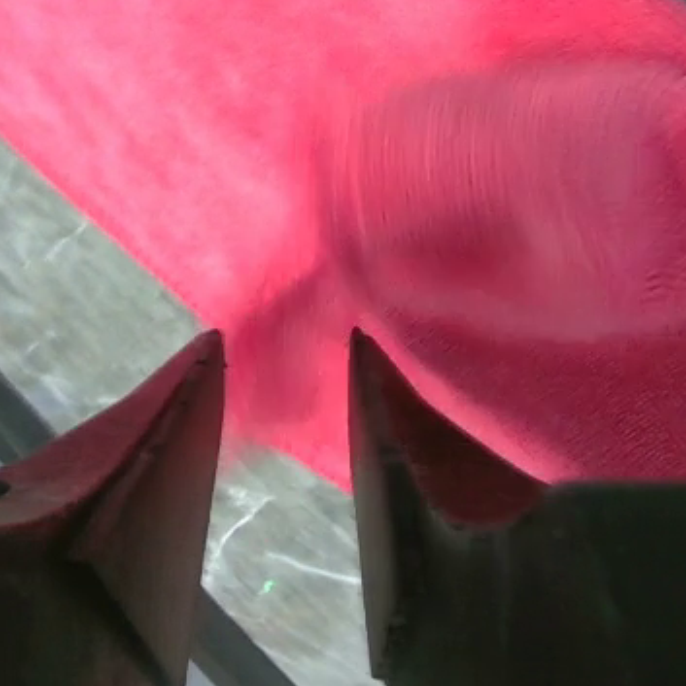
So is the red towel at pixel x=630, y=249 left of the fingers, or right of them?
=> Right.
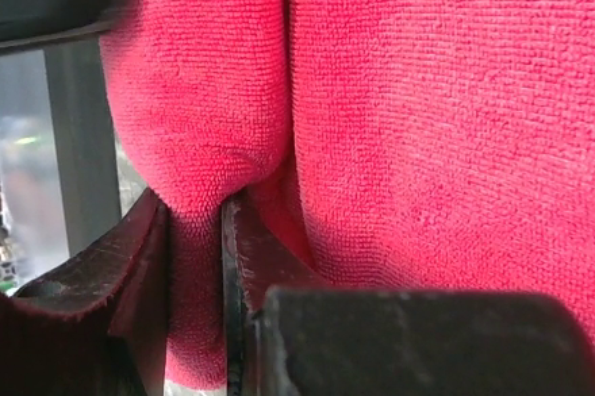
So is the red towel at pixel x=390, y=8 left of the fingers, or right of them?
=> Right.
